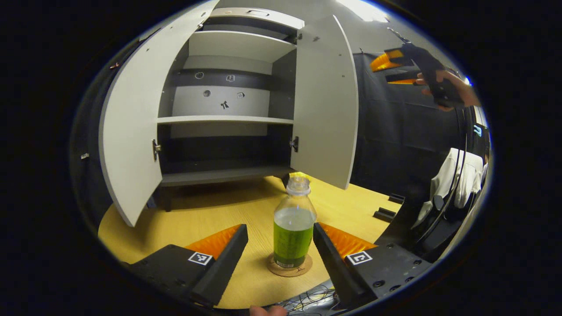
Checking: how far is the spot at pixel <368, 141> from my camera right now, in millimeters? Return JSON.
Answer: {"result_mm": 1115}
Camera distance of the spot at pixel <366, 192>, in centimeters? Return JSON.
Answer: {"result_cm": 59.7}
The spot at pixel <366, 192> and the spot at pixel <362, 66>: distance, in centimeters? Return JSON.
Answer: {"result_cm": 133.8}
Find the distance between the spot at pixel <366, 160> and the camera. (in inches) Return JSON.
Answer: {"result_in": 45.7}
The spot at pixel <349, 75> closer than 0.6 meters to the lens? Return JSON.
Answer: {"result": true}
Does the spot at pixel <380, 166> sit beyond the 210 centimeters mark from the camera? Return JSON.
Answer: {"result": false}
